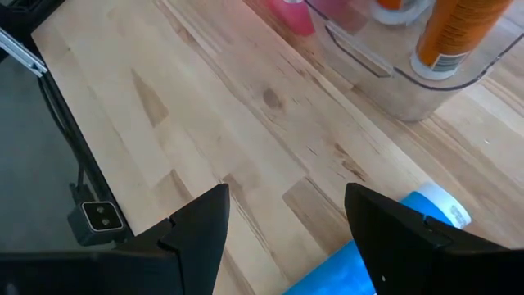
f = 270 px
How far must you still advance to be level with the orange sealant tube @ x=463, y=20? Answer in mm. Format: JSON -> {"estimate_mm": 114}
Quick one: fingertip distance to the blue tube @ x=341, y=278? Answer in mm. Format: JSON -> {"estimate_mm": 161}
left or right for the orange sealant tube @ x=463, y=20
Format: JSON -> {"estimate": "right"}
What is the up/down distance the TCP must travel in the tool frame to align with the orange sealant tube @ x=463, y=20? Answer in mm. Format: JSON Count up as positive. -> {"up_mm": 76}
